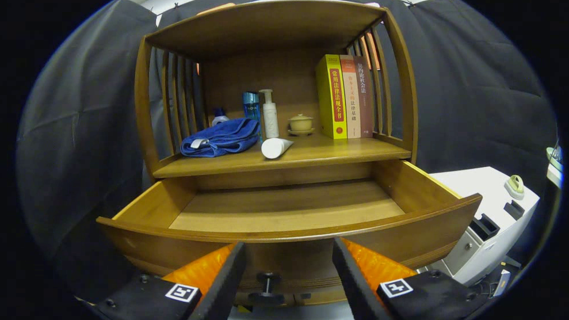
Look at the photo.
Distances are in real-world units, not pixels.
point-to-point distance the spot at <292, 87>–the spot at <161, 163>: 0.495 metres
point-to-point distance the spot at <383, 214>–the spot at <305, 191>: 0.208 metres
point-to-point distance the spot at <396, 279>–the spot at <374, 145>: 0.362 metres
